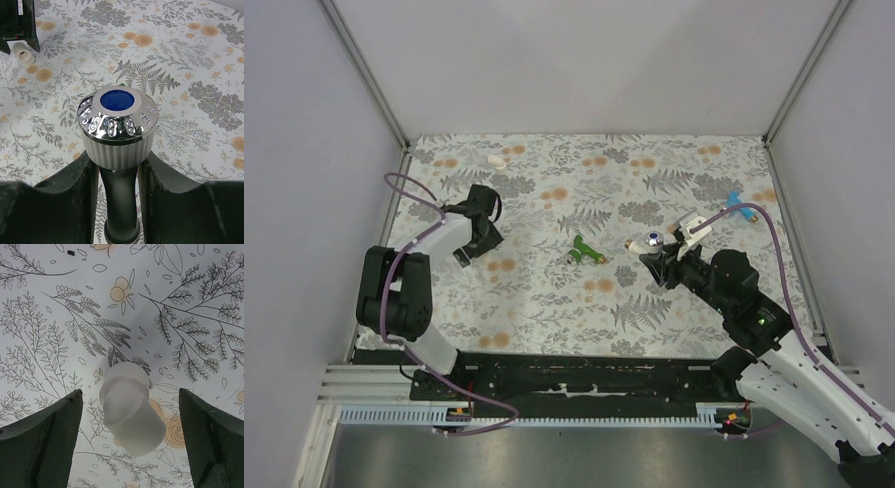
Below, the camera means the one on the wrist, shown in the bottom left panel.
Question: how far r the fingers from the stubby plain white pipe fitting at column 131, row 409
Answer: 24 mm

